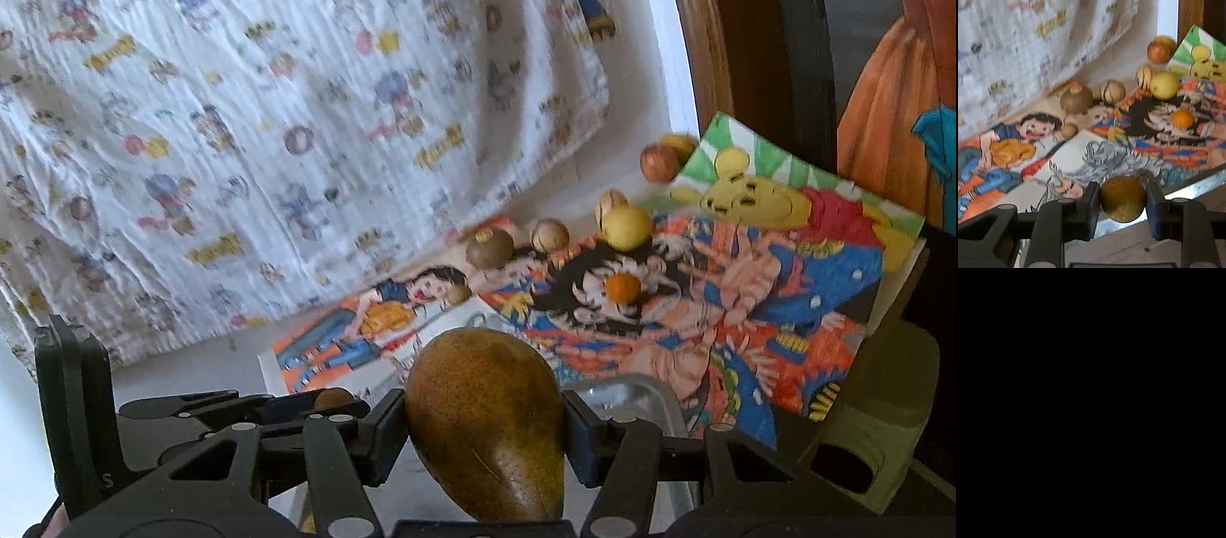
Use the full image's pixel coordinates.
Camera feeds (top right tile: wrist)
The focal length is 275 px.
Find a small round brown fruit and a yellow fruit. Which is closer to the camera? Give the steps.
Small round brown fruit: pixel (1122, 198), depth ≈ 13.8 cm
Yellow fruit: pixel (1164, 85), depth ≈ 53.1 cm
Depths: 13.8 < 53.1
Answer: small round brown fruit
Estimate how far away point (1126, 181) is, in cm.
14.5
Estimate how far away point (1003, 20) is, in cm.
36.6
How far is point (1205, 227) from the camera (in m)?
0.081
